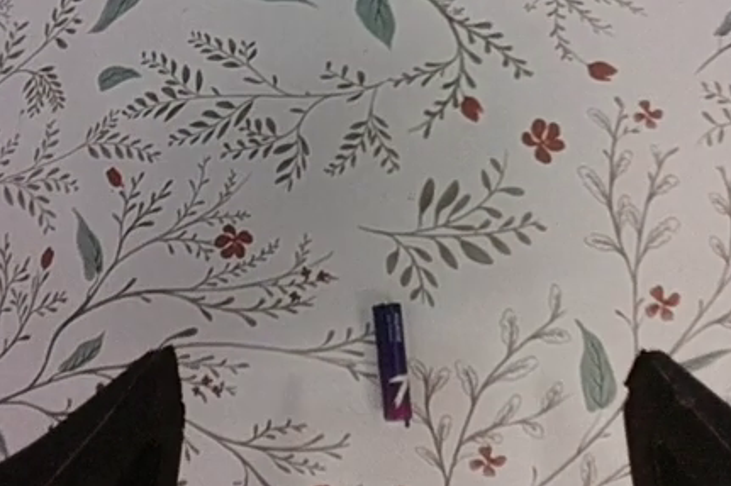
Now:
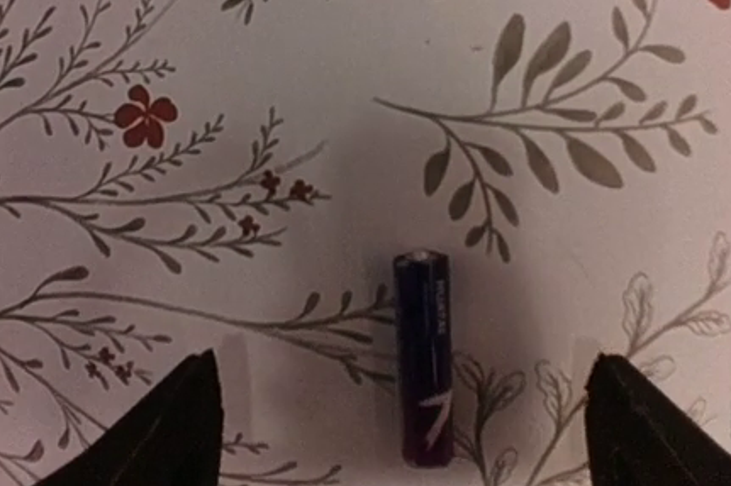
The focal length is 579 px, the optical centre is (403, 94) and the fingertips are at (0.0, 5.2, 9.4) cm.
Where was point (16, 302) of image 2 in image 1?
[144, 354]
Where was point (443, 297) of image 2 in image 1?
[398, 322]
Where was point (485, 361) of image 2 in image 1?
[427, 362]
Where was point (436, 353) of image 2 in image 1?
[397, 352]
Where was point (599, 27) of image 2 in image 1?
[474, 181]
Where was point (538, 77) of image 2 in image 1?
[442, 210]
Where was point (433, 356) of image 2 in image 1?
[395, 354]
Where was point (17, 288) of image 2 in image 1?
[146, 345]
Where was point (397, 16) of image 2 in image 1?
[368, 183]
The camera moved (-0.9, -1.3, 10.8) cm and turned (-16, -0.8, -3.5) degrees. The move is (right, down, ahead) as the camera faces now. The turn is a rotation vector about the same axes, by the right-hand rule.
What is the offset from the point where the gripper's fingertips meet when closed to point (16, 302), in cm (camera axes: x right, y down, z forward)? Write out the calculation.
Match in image 1: (144, 354)
Lens distortion: too large to triangulate
Depth: about 11.6 cm
Right of the camera: about -9.6 cm
Down from the camera: about 5.2 cm
Offset = (right, down, depth) - fingertips = (-9.6, 5.2, 11.6) - (0.0, 5.2, 9.4) = (-9.6, 0.0, 2.2) cm
Between the fingers? no
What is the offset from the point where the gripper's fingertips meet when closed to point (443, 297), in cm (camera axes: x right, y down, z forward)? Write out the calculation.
Match in image 1: (398, 322)
Lens distortion: too large to triangulate
Depth: about 10.1 cm
Right of the camera: about 0.7 cm
Down from the camera: about 3.7 cm
Offset = (right, down, depth) - fingertips = (0.7, 3.7, 10.1) - (0.0, 5.2, 9.4) = (0.7, -1.5, 0.7) cm
Between the fingers? maybe
